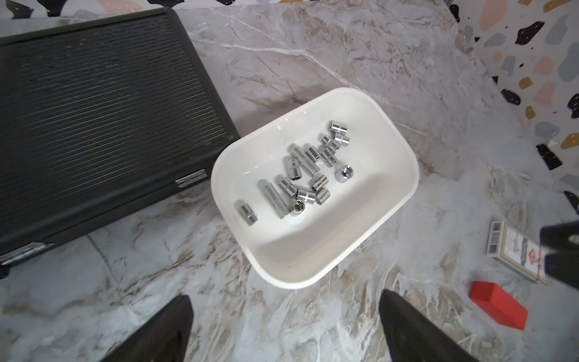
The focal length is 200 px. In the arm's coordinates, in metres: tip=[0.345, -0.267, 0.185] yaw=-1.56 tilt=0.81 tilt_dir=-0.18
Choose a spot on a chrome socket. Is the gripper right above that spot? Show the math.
Chrome socket: at (344, 174)
Going straight down, the gripper lands at: (264, 282)
Error right in the image ≈ 0.117 m
Error up in the image ≈ 0.131 m
Image right, in the arm's axes = (cos(yaw), sin(yaw)) = (cos(-1.56), sin(-1.56)) = (0.011, -1.000)
Image up, in the arm's axes = (-sin(yaw), cos(yaw)) = (1.000, 0.011)
Move = error right × image right + error up × image up = 0.117 × (0.011, -1.000) + 0.131 × (1.000, 0.011) = (0.132, -0.116) m
Target = tip + move = (0.345, -0.267) + (0.132, -0.116) = (0.477, -0.383) m
Distance to move = √(0.132² + (-0.116)²) = 0.176 m
Lined up (within 0.02 m)? 0.176 ≥ 0.02, so no
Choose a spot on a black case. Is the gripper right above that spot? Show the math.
Black case: at (117, 130)
Going straight down, the gripper lands at: (264, 282)
Error right in the image ≈ -0.157 m
Error up in the image ≈ 0.138 m
Image right, in the arm's axes = (cos(yaw), sin(yaw)) = (cos(-1.56), sin(-1.56)) = (0.011, -1.000)
Image up, in the arm's axes = (-sin(yaw), cos(yaw)) = (1.000, 0.011)
Move = error right × image right + error up × image up = -0.157 × (0.011, -1.000) + 0.138 × (1.000, 0.011) = (0.136, 0.159) m
Target = tip + move = (0.345, -0.267) + (0.136, 0.159) = (0.481, -0.108) m
Distance to move = √(0.136² + 0.159²) = 0.209 m
Lined up (within 0.02 m)? 0.209 ≥ 0.02, so no
